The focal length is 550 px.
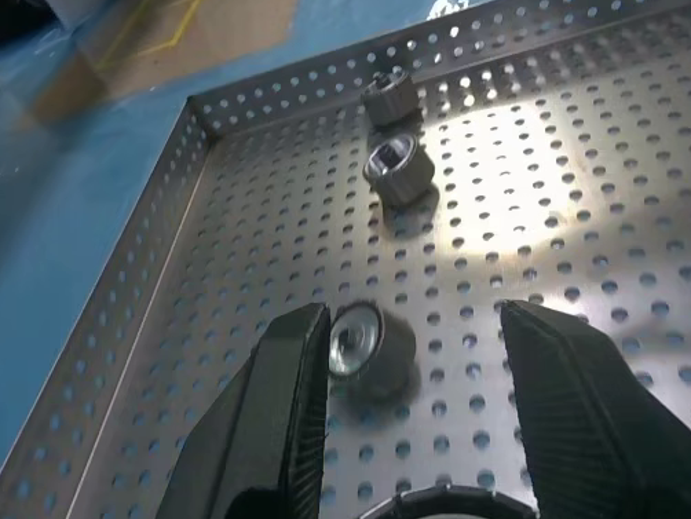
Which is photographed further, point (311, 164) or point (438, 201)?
point (311, 164)

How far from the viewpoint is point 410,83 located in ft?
1.210

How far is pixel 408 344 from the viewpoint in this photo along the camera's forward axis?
0.235 meters

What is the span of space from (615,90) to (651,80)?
0.063 ft

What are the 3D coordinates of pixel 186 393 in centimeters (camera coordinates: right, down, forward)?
(-8.2, 6.9, 27.6)

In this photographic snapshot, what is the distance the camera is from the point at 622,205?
0.253 metres

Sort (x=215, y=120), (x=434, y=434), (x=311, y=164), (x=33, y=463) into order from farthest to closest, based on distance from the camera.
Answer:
1. (x=215, y=120)
2. (x=311, y=164)
3. (x=33, y=463)
4. (x=434, y=434)

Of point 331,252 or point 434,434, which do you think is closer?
point 434,434

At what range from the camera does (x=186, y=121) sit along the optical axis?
446 millimetres

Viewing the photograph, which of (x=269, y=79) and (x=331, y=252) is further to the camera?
(x=269, y=79)

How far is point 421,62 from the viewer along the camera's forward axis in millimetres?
396

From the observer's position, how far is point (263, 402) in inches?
2.75

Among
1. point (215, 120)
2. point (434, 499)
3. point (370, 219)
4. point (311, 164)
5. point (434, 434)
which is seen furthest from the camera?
point (215, 120)

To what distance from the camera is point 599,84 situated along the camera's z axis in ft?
1.044

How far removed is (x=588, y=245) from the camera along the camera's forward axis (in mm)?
244

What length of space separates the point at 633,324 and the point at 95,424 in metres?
0.263

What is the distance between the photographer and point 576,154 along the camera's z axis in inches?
11.33

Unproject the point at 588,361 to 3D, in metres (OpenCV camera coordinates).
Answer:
(0.034, 0.014, 0.074)

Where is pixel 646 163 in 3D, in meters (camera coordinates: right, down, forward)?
(0.149, -0.048, 0.265)

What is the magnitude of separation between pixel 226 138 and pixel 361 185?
0.166 m

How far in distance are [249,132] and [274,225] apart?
0.131 metres

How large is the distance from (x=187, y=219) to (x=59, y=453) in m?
0.181

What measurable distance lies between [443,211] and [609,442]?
0.239 metres
